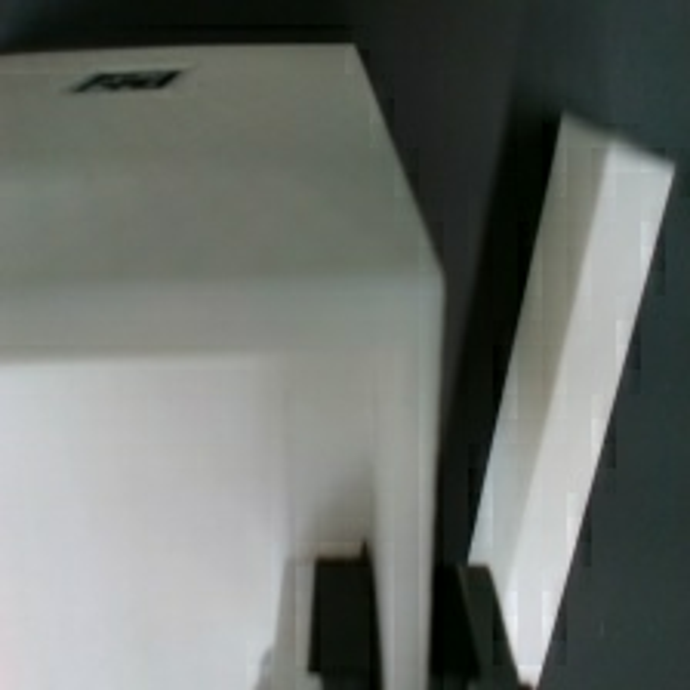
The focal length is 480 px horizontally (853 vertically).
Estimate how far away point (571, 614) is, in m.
0.215
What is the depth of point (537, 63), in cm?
16.2
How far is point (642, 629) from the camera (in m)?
0.219
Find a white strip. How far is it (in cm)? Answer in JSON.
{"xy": [605, 204], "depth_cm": 14.2}
